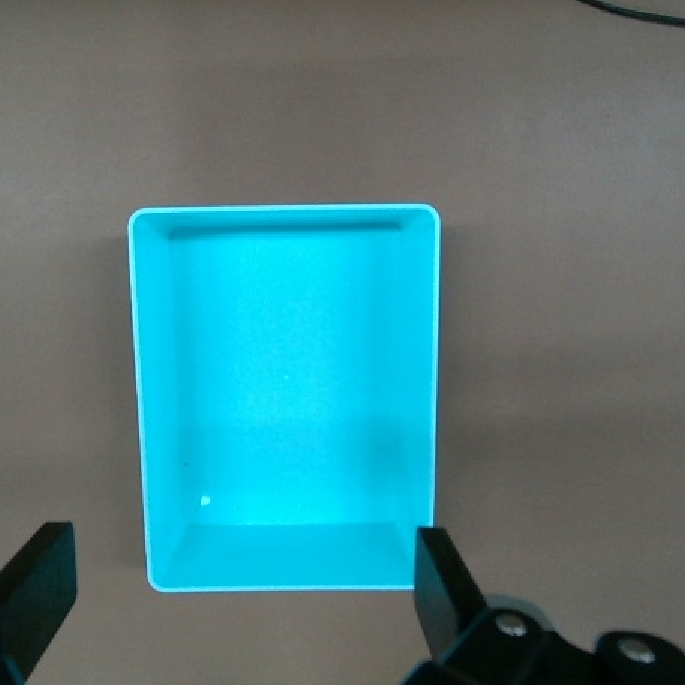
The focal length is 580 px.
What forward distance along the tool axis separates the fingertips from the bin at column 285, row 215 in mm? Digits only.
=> 321
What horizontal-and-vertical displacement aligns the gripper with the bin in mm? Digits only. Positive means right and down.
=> [11, -114]
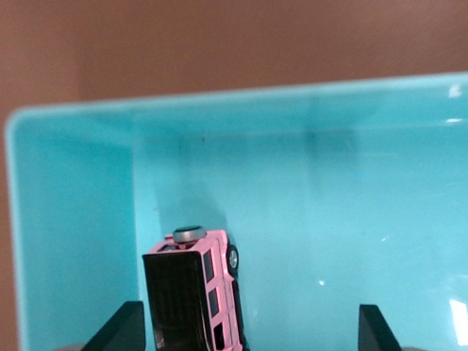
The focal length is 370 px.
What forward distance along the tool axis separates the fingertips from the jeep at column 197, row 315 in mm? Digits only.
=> 44
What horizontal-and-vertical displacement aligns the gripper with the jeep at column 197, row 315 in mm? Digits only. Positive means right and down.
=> [-35, 24]
